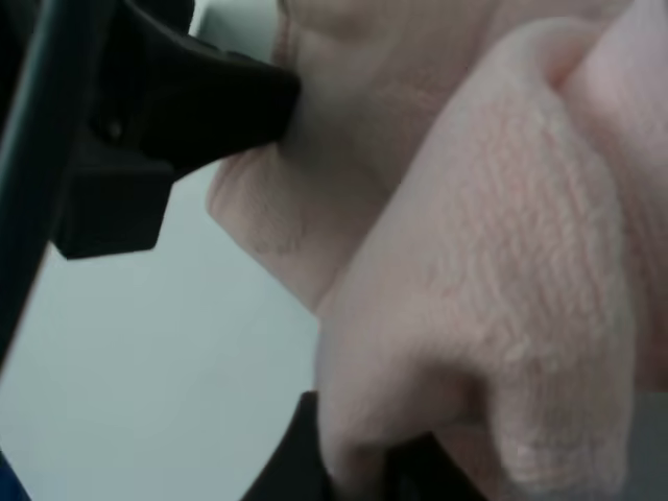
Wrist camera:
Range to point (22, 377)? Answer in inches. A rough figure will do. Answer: 14 in.
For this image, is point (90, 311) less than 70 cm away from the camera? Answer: Yes.
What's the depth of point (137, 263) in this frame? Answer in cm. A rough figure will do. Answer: 27 cm.
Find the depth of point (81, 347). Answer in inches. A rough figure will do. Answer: 12 in.
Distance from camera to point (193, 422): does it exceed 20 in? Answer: No.
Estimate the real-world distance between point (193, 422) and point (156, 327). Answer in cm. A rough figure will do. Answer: 4 cm.
